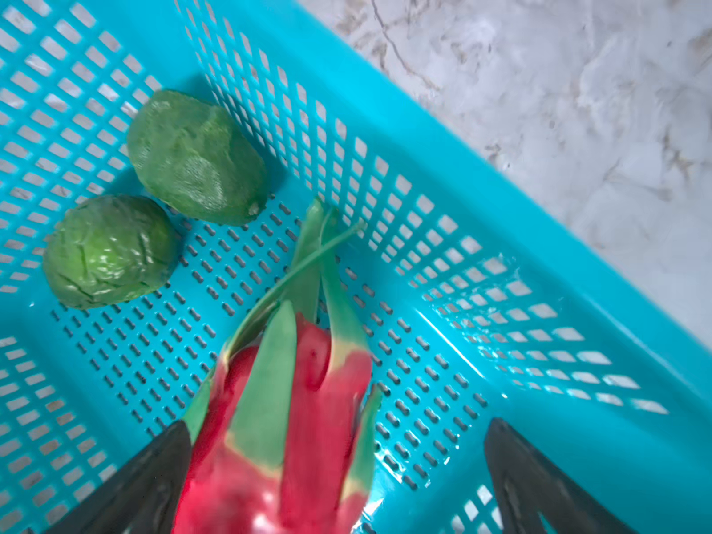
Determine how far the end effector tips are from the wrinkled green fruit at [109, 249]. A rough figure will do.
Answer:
15 cm
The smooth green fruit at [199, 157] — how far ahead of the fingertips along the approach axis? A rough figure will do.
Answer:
9 cm
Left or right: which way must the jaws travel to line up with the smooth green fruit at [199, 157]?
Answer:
left
